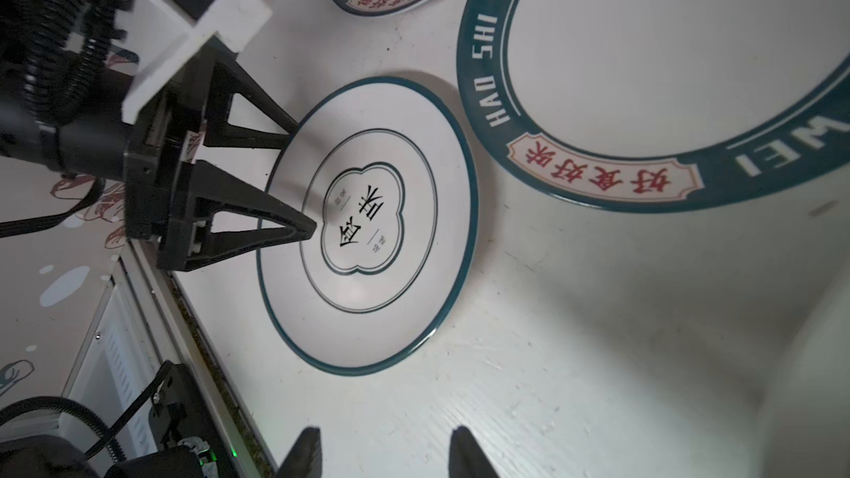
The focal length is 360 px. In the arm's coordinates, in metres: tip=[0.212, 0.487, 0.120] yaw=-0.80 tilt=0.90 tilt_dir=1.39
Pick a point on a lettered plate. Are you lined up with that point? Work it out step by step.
Lettered plate: at (373, 168)
Spot straight below the gripper: (504, 388)
Offset right in the picture ≈ -0.076 m
Offset up in the picture ≈ 0.127 m
Picture right, in the arm's axes = (cos(yaw), sin(yaw)) = (cos(-0.80), sin(-0.80)) = (0.697, -0.717)
Picture up, in the arm's axes = (-sin(yaw), cos(yaw)) = (0.717, 0.697)
Move = offset right · picture right + offset up · picture up = -0.076 · (0.697, -0.717) + 0.127 · (0.717, 0.697) = (0.038, 0.143) m
New position = tip + move = (0.212, 0.487) + (0.038, 0.143) = (0.250, 0.630) m
Length of the move = √(0.038² + 0.143²) = 0.148 m
Lined up (within 0.02 m)? 0.148 ≥ 0.02, so no
